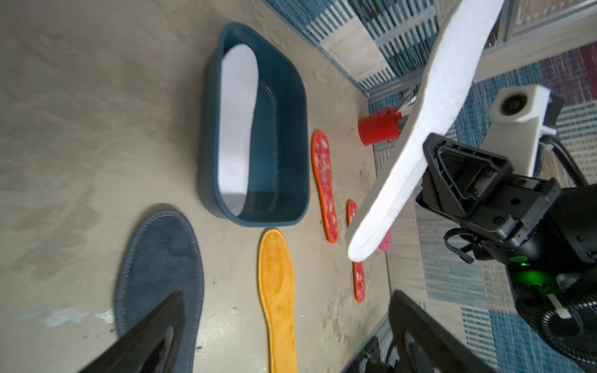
the spot at 295,269 distance to camera ... 375 millimetres.
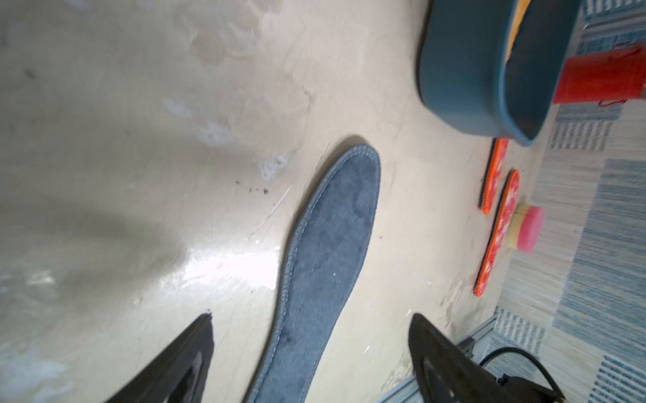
the spot at 58,67 distance to camera ... 79 millimetres.
